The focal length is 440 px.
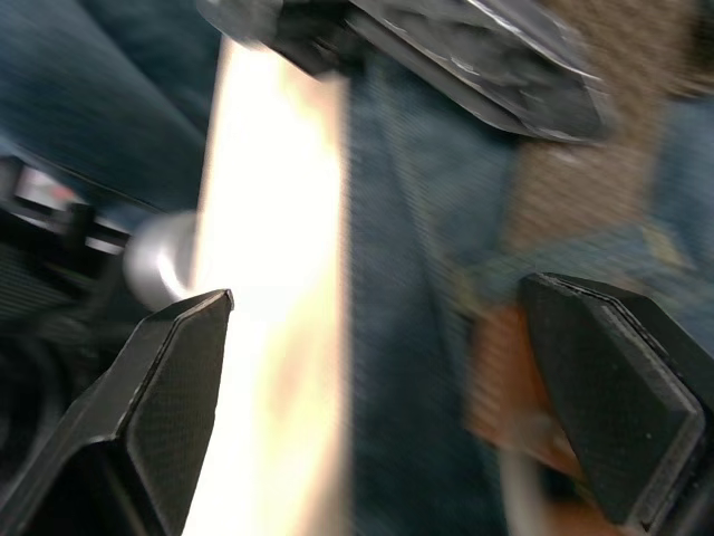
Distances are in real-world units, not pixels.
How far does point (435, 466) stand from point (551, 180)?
0.075 meters

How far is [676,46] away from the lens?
4.15 inches

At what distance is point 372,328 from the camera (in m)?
0.120

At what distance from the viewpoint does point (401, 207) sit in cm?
12.6

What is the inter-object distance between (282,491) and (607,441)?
8.5cm

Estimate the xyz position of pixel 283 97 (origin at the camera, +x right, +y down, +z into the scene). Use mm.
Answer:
(-28, -64, 169)

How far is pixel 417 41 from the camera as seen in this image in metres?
0.108

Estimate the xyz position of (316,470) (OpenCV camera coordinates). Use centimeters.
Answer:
(-1.1, 5.5, 11.6)

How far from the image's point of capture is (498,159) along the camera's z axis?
117mm

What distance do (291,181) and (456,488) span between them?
0.108m

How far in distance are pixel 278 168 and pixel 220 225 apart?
29mm

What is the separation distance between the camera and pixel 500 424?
0.094 metres

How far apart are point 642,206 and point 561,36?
0.044 m

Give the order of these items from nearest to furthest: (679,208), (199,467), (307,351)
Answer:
(199,467) < (679,208) < (307,351)

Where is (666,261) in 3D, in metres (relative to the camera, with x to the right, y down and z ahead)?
(0.069, 0.000, 0.096)

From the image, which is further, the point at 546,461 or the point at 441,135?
the point at 441,135

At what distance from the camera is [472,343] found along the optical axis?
10.5 cm

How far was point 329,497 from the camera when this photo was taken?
11.2 centimetres

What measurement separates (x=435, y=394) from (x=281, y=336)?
5.1 centimetres

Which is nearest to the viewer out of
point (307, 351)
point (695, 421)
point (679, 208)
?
point (695, 421)

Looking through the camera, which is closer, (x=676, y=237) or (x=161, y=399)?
(x=161, y=399)

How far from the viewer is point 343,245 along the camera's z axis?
135 millimetres
